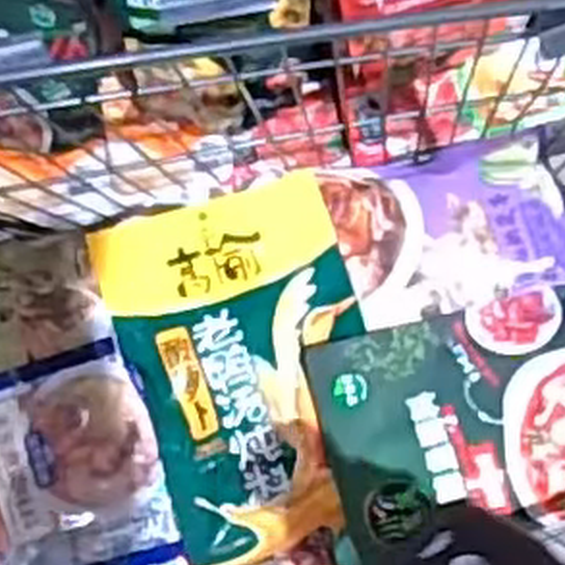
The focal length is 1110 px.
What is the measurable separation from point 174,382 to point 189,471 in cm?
7.1

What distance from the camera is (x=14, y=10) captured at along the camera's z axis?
984mm

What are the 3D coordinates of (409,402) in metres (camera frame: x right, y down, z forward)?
(0.098, 0.093, 0.859)

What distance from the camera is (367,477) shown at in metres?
0.839

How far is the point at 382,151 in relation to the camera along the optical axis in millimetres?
1308

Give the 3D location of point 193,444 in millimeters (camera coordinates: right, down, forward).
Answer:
(-69, 127, 861)

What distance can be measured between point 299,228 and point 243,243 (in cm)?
4.8

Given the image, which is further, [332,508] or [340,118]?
[340,118]

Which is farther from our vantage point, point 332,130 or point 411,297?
point 332,130

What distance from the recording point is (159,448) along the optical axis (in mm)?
864

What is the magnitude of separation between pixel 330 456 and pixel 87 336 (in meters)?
0.216

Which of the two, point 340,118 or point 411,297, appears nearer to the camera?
point 411,297

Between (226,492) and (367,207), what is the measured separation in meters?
0.259

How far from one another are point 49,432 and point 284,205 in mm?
266

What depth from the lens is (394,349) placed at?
2.844 feet

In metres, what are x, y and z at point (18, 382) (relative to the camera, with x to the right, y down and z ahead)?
(-0.213, 0.081, 0.887)

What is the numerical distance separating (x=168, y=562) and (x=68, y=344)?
0.625 feet

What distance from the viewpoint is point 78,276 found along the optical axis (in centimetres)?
89.0

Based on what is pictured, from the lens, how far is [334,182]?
94.3cm

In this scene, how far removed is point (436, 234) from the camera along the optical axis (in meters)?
0.896

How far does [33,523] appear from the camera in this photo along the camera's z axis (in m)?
0.858
